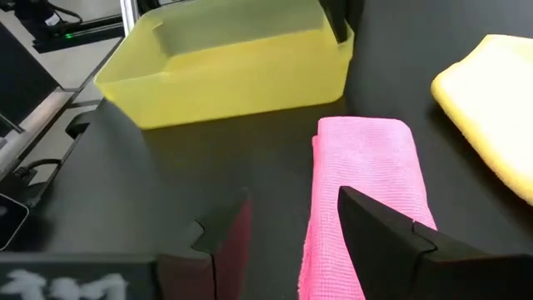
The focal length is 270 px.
### Would cropping away the right half of the photo leave the part of the pink towel at (x=363, y=146) in it?
no

### Compared with the left side of the image, does the right side show more or less of the pink towel at (x=363, y=146)?
more

